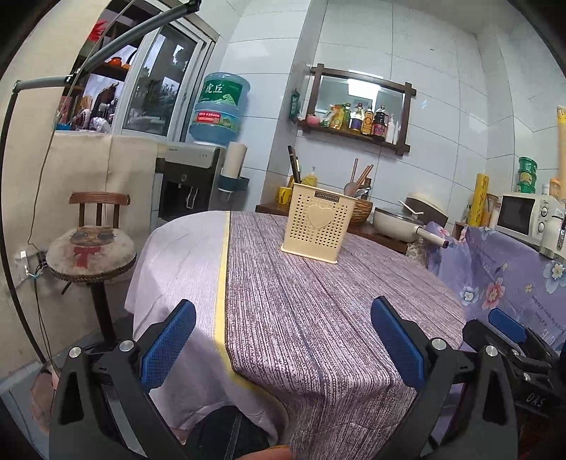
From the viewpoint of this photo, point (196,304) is 23.3 centimetres away.
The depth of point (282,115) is 107.4 centimetres.
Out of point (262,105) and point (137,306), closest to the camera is point (137,306).
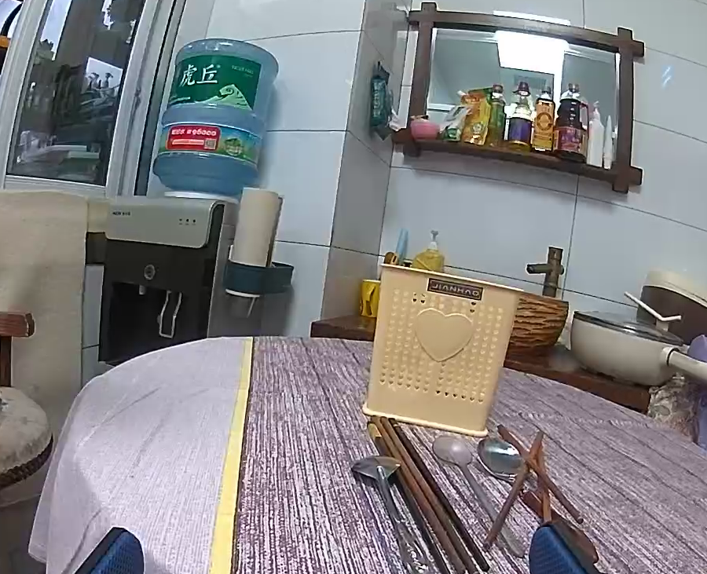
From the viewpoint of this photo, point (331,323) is 112.6 centimetres away.
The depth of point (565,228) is 136.9 centimetres.
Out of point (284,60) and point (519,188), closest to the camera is point (284,60).
